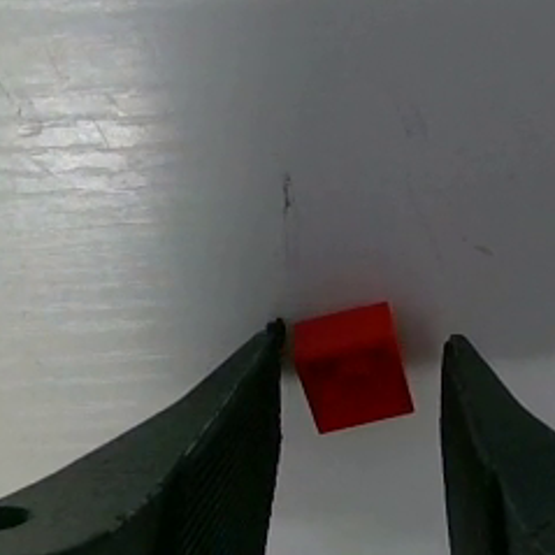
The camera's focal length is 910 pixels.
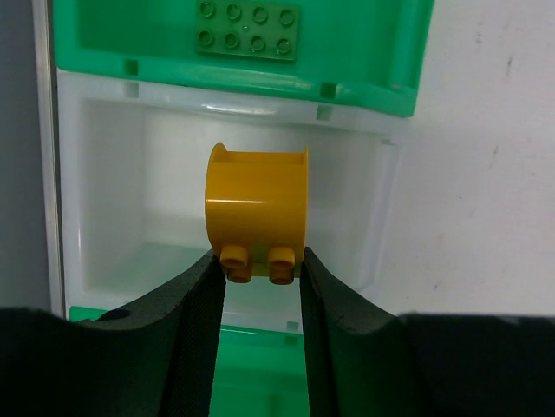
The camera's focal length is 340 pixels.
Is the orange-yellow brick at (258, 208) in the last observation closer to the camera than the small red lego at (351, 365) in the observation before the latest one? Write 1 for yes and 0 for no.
1

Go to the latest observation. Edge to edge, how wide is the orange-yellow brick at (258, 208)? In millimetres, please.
35

